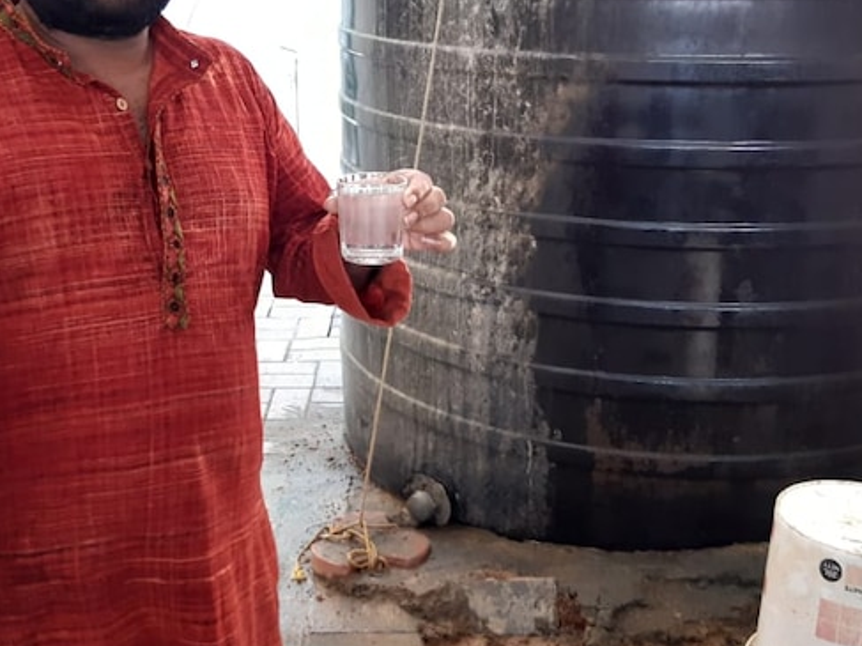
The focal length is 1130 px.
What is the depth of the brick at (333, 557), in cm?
339.3
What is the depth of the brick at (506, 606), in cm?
320.1
